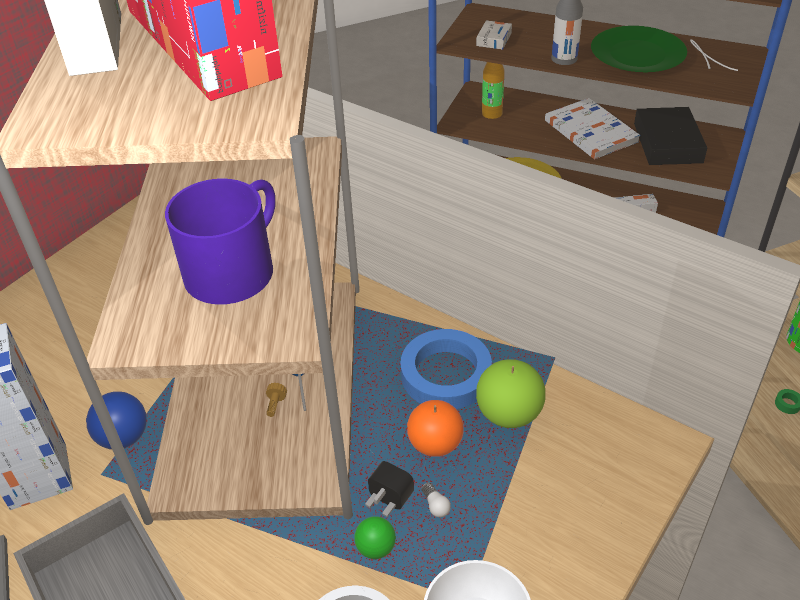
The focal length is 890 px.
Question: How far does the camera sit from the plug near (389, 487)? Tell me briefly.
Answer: The plug near (389, 487) is at a depth of 37.2 inches.

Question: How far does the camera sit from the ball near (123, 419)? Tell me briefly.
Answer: The ball near (123, 419) is at a depth of 39.3 inches.

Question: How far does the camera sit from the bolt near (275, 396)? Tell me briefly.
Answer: The bolt near (275, 396) is at a depth of 41.2 inches.

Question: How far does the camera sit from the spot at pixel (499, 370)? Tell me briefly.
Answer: The spot at pixel (499, 370) is at a depth of 39.8 inches.

